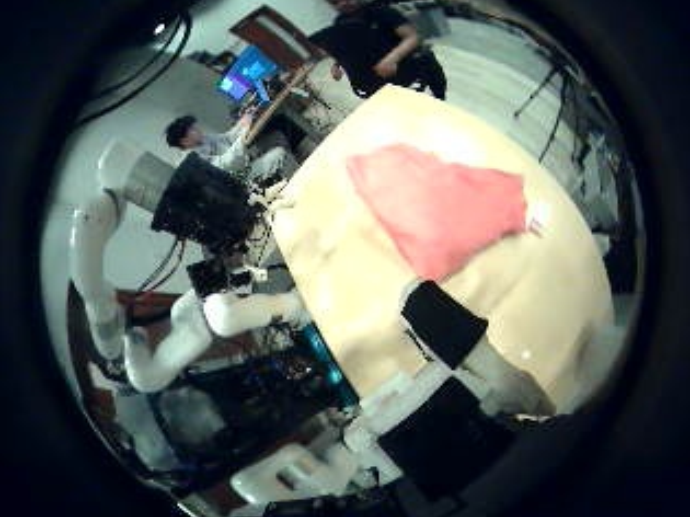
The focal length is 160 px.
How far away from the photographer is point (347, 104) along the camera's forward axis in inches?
60.62

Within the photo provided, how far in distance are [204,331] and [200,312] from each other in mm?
49

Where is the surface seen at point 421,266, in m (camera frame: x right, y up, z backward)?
(0.152, -0.016, -0.311)

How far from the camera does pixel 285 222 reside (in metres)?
0.603

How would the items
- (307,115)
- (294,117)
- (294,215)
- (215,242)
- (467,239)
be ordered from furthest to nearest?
(307,115)
(294,117)
(294,215)
(467,239)
(215,242)

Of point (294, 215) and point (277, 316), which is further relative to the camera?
point (294, 215)

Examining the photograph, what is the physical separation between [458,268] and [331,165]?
49.2 centimetres

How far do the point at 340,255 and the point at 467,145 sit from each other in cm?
45.6

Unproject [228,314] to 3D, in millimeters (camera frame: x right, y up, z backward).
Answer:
(-262, -129, -316)

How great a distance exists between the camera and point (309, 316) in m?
0.538

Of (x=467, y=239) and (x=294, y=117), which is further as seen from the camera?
(x=294, y=117)

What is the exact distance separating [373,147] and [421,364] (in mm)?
601

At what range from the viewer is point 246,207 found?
0.692ft

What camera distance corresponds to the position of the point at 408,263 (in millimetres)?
362

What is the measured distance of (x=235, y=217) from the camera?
0.648 feet

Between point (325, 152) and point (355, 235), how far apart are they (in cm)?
36.2

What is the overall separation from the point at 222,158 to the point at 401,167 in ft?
3.934

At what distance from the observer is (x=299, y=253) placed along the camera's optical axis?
1.799ft

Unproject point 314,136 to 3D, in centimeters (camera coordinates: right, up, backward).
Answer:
(-25.1, 101.2, -116.1)

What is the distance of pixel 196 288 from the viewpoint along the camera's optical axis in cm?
20.3

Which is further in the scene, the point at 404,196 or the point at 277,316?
the point at 277,316

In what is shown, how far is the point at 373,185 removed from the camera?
32.4 centimetres

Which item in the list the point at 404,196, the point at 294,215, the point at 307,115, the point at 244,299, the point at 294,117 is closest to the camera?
the point at 404,196
